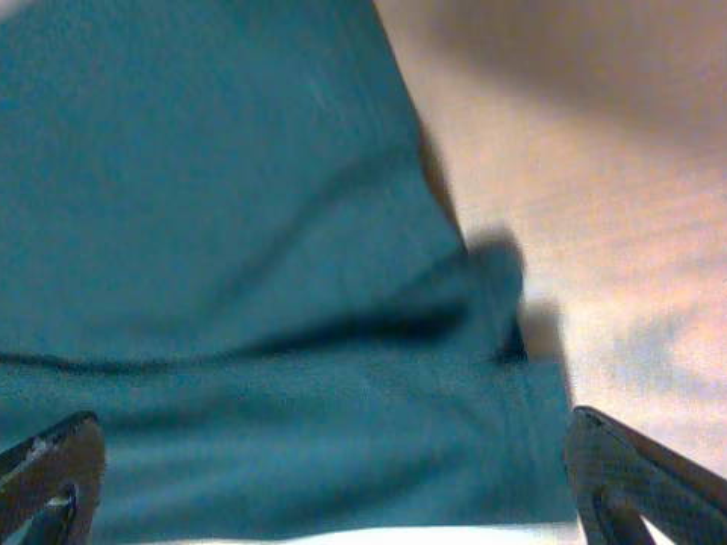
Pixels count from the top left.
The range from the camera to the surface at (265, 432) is 10.4 in.
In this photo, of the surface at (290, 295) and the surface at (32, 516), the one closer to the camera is the surface at (32, 516).
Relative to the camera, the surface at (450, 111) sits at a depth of 8.7 in.
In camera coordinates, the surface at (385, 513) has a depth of 10.2 in.
